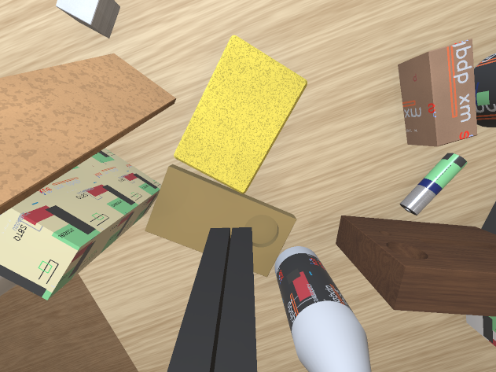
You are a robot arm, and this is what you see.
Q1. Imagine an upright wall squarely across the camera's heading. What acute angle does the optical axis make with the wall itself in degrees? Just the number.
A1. 13

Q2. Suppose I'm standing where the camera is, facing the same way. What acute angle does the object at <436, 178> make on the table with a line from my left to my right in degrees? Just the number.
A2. 52

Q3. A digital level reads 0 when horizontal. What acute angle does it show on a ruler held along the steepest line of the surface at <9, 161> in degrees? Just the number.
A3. 61

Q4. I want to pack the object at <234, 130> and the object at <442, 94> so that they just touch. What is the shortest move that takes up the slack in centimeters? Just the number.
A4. 9.0

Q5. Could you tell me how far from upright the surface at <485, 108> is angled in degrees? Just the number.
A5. 0

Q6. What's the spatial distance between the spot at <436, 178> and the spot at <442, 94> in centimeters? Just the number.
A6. 7.9

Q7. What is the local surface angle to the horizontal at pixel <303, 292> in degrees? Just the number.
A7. 90

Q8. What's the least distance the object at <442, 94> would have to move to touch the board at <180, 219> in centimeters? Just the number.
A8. 13.0

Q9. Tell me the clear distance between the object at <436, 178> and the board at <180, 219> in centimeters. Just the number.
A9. 10.7

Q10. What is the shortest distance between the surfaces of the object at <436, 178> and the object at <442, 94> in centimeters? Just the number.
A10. 1.7

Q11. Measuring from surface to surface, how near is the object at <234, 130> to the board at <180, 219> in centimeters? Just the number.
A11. 0.5

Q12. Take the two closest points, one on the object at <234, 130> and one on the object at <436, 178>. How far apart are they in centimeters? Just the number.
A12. 14.6

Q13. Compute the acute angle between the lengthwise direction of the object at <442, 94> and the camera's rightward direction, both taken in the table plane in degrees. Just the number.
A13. 74

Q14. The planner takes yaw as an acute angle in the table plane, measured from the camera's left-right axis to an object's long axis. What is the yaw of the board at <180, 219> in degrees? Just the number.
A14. 24

